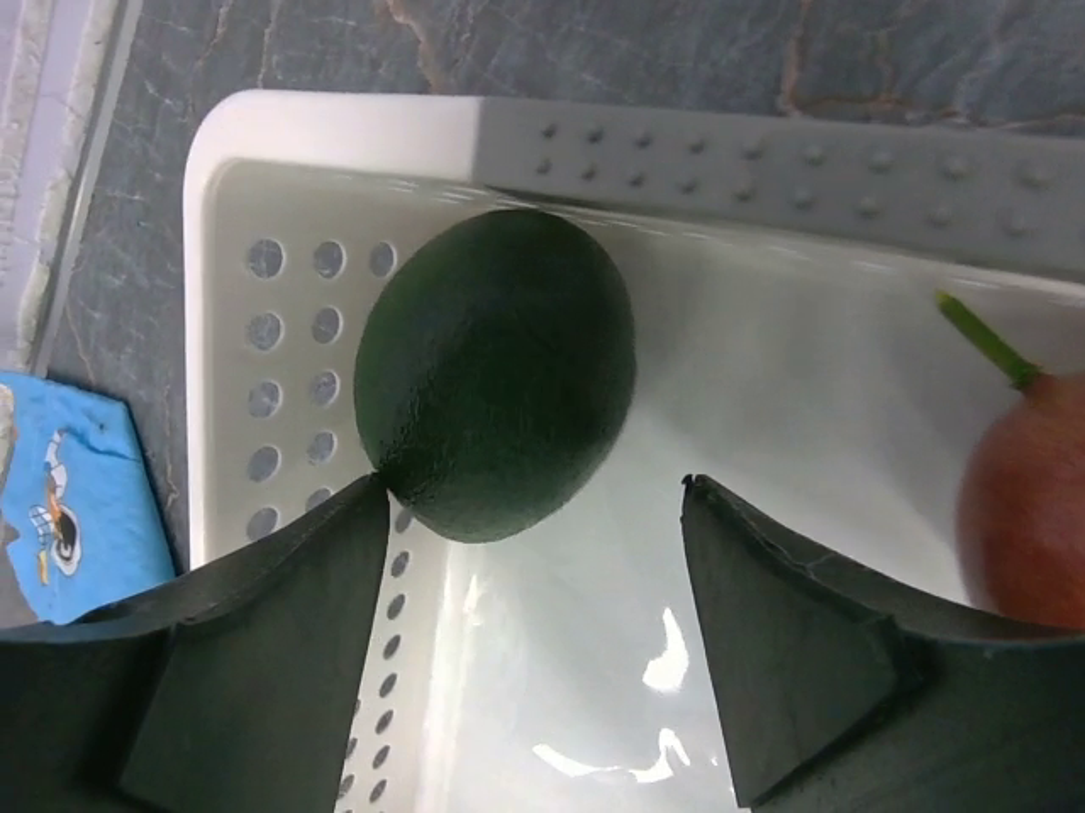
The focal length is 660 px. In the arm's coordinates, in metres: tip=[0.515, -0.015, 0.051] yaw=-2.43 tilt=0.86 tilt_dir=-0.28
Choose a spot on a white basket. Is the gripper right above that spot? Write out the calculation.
White basket: pixel (536, 681)
Going straight down, the gripper lands at: (534, 483)
Offset right in the picture ≈ -0.022 m
Offset up in the picture ≈ -0.077 m
Picture right, in the arm's axes = (cos(yaw), sin(yaw)) = (cos(-2.43), sin(-2.43)) = (-0.757, -0.653)
Picture up, in the arm's axes = (-sin(yaw), cos(yaw)) = (0.653, -0.757)
Move = offset right · picture right + offset up · picture up = -0.022 · (-0.757, -0.653) + (-0.077) · (0.653, -0.757) = (-0.034, 0.073) m
Goal = tip + move = (0.515, -0.015) + (-0.034, 0.073) = (0.481, 0.058) m
Distance to move = √((-0.034)² + 0.073²) = 0.081 m
Lined up (within 0.02 m)? 0.081 ≥ 0.02, so no
